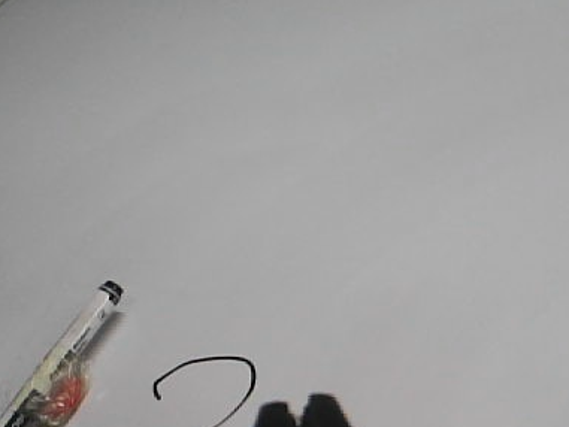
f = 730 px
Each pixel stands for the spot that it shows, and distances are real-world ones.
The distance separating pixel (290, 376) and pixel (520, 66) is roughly 0.259 metres.
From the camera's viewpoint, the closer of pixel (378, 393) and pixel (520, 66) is pixel (378, 393).
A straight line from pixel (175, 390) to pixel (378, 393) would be 0.125 metres long.
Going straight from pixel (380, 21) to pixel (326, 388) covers 0.327 metres.
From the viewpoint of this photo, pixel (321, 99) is 0.557 metres away.
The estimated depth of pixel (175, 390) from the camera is 0.424 metres.
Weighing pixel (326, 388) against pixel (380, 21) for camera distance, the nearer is pixel (326, 388).
